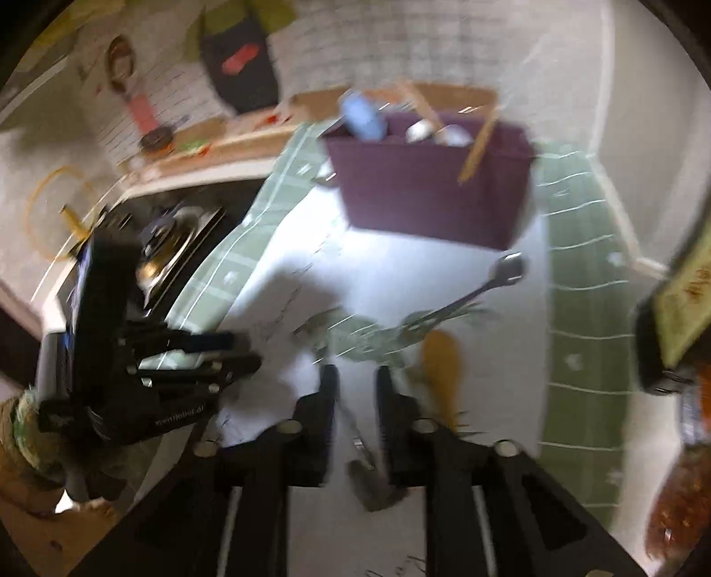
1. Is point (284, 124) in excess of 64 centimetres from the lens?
Nope.
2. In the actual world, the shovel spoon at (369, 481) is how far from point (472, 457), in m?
The Euclidean distance from the shovel spoon at (369, 481) to point (472, 457) measures 0.124 metres.
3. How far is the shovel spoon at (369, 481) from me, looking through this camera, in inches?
In this image, the depth of the shovel spoon at (369, 481) is roughly 5.9 inches.
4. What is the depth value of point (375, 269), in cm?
From where the picture was taken, point (375, 269) is about 25.6 centimetres away.
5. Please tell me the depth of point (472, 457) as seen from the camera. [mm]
Seen from the camera, point (472, 457) lies at a depth of 59 millimetres.
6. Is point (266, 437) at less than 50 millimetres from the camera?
Nope.
